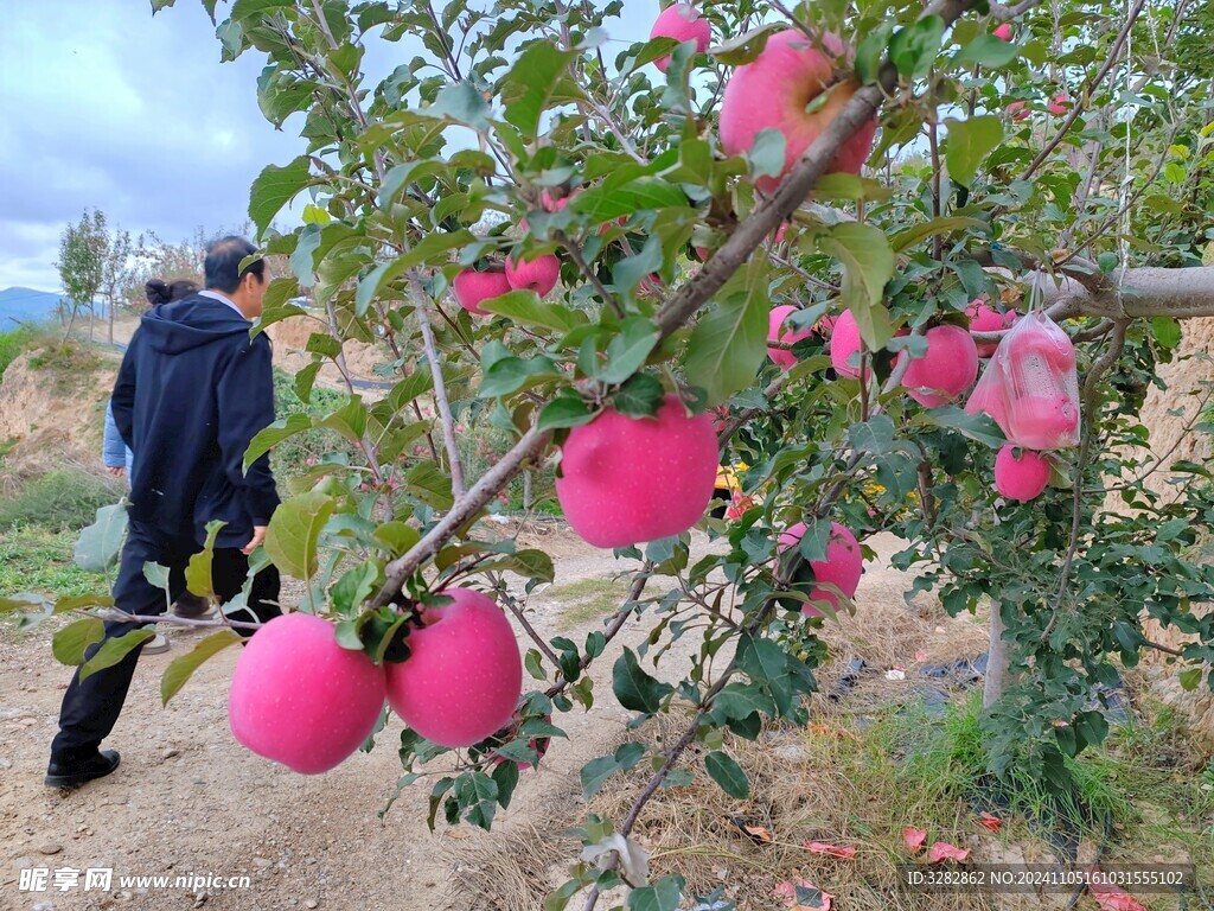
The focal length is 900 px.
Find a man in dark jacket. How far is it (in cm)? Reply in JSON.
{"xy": [183, 479], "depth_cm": 281.0}
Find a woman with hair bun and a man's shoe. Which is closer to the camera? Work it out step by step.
Woman with hair bun: pixel (127, 457), depth ≈ 340.8 cm
Man's shoe: pixel (82, 769), depth ≈ 290.2 cm
Comparison: 290.2 < 340.8
Closer: man's shoe
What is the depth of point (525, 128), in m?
1.012
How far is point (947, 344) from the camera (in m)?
1.501
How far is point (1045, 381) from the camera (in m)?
1.543
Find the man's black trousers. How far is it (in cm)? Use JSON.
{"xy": [141, 600], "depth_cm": 270.7}
